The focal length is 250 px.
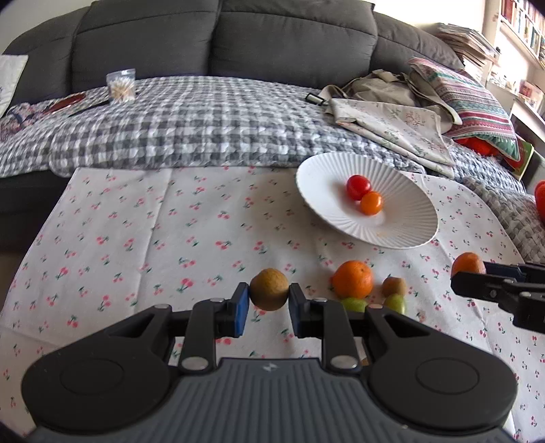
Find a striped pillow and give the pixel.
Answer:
(477,106)

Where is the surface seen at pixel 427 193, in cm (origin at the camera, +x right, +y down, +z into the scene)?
(31.2, -7.1, 42.5)

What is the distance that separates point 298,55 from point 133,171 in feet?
2.245

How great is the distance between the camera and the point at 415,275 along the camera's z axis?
0.924 feet

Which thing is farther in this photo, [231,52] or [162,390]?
[231,52]

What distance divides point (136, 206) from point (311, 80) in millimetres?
729

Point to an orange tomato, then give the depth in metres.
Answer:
(371, 203), 0.343 metres

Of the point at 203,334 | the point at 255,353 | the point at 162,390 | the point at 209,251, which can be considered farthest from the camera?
the point at 209,251

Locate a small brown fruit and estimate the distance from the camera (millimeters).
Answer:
[394,286], 247 millimeters

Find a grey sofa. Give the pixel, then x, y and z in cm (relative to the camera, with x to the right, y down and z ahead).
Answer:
[221,37], at (-16.6, -67.6, 70.2)

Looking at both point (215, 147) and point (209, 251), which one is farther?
point (215, 147)

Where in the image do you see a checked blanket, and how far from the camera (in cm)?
[204, 123], 40.3 cm

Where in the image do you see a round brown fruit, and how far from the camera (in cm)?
[269, 289], 14.2 cm

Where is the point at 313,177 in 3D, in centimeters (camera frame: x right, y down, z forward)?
(6.6, -7.7, 36.7)

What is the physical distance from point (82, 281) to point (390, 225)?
0.402 m

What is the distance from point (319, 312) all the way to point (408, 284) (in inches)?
9.01

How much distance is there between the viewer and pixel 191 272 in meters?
0.258

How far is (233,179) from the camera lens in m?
0.387

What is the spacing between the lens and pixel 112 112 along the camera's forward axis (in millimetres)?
399

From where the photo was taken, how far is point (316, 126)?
456 mm

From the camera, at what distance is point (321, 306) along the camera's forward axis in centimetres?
10.4

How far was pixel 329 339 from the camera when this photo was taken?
0.073 meters

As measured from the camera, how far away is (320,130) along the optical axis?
1.474 ft
